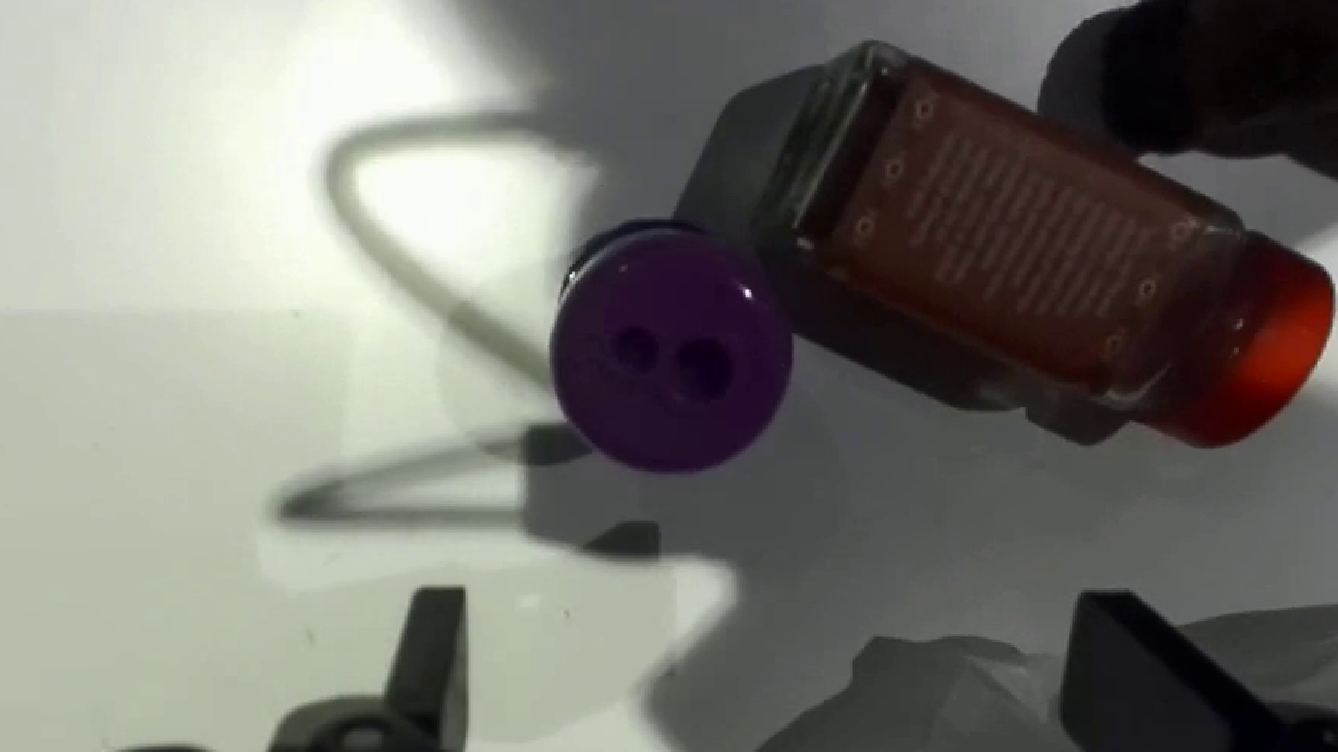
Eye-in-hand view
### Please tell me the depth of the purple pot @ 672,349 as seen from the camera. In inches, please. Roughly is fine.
Approx. 8 in

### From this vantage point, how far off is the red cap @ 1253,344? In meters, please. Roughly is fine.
Approx. 0.22 m

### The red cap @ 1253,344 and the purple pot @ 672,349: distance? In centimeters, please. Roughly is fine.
Approx. 11 cm

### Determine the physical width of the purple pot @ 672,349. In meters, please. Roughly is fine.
Approx. 0.05 m

